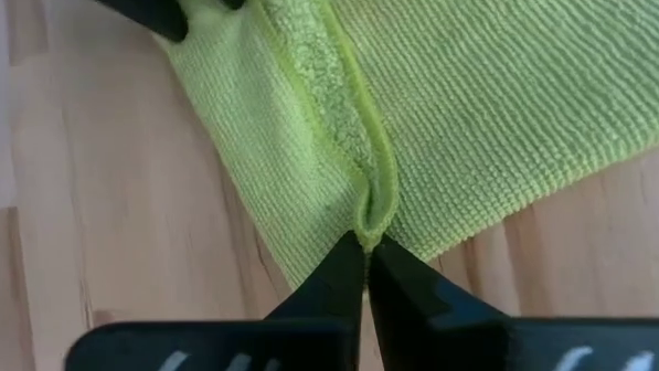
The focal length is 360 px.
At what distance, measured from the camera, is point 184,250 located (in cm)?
14.2

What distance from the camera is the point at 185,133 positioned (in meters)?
0.142

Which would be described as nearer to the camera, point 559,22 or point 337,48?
point 559,22

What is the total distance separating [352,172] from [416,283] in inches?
2.00

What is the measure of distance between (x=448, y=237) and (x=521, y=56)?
0.055 metres

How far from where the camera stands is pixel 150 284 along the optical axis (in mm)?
148

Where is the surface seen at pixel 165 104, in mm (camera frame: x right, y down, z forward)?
(-67, -33, 146)

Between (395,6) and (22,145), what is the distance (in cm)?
19.0

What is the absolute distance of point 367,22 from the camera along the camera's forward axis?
11.8 centimetres

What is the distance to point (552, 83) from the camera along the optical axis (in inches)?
3.79

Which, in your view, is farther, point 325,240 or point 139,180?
point 139,180

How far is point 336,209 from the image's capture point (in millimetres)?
116

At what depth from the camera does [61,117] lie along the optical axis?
0.168m

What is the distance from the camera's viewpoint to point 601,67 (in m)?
0.093

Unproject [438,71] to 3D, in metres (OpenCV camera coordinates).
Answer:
(0.033, -0.034, 0.108)

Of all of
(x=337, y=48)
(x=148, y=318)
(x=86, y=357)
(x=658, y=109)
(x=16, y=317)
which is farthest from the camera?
(x=16, y=317)

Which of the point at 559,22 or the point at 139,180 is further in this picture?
the point at 139,180

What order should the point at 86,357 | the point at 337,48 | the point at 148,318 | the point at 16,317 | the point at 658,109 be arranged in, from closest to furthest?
the point at 86,357 → the point at 658,109 → the point at 337,48 → the point at 148,318 → the point at 16,317

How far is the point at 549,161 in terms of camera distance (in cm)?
9.5

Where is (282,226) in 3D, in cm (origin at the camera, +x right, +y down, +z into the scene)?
(-1.6, 1.4, 12.1)

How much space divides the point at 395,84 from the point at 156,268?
11.8cm

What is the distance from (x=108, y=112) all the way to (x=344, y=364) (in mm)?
163

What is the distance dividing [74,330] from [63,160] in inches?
3.12
